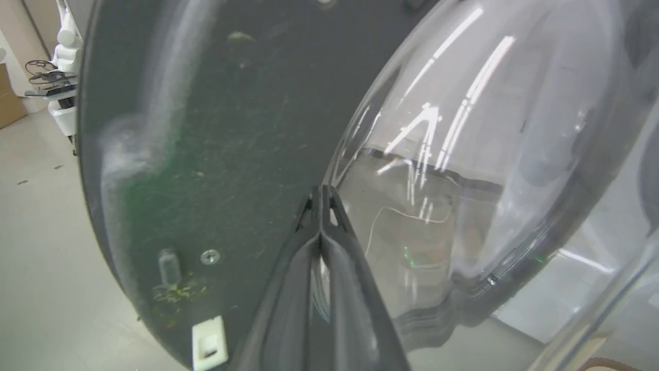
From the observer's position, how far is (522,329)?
0.519 m

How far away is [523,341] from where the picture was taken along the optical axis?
51.4 cm

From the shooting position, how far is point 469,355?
1.681 ft

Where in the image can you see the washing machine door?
[463,129]

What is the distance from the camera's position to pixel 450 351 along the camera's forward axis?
526 millimetres

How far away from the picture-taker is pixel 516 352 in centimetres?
50.2

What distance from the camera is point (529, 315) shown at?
506mm
